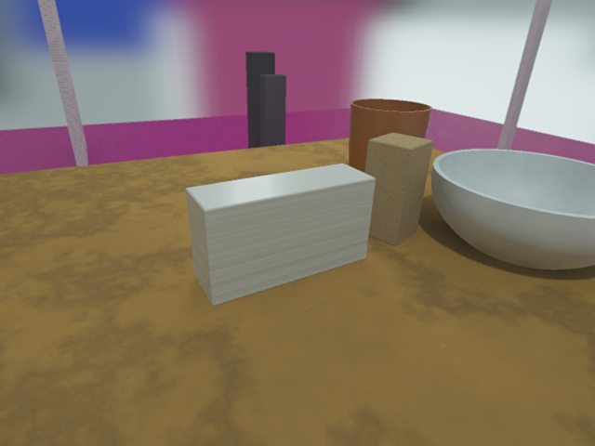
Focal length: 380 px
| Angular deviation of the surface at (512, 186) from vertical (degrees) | 31 |
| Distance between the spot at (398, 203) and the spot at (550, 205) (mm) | 163 |
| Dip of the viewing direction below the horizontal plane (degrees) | 26 |
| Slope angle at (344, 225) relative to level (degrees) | 90 |
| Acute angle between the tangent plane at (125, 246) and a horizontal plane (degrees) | 0 |
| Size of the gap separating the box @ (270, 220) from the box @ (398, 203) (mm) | 23 |
